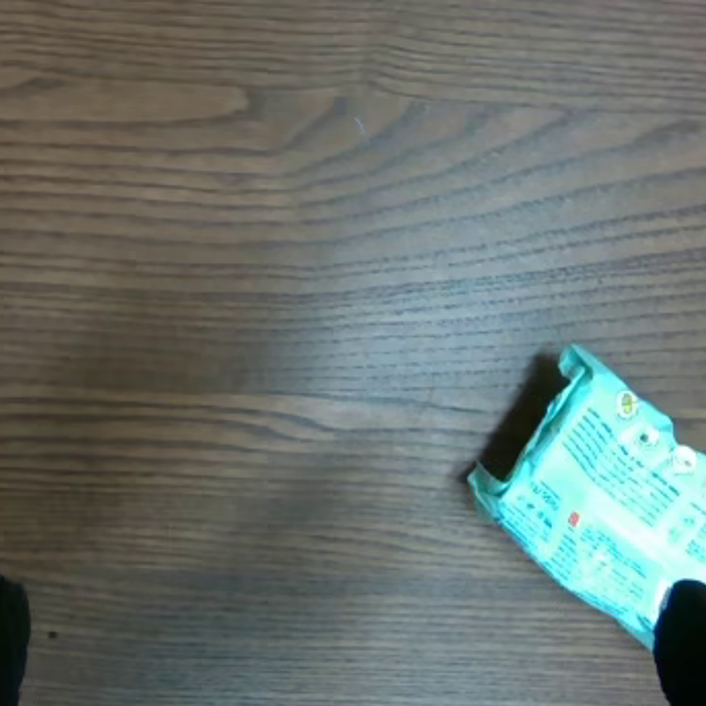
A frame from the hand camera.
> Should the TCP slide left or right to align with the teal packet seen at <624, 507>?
Easy: right.
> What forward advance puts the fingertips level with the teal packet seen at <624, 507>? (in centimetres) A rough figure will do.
13 centimetres in the pointing direction.
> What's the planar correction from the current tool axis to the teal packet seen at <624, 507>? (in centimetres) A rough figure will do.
Shift 11 centimetres right and 8 centimetres down.
